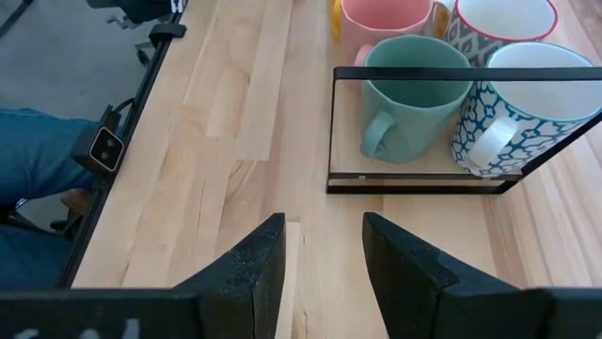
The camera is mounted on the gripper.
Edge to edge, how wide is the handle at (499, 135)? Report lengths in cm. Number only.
1.7
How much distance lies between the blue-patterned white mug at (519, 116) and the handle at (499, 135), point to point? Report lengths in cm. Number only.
1.9
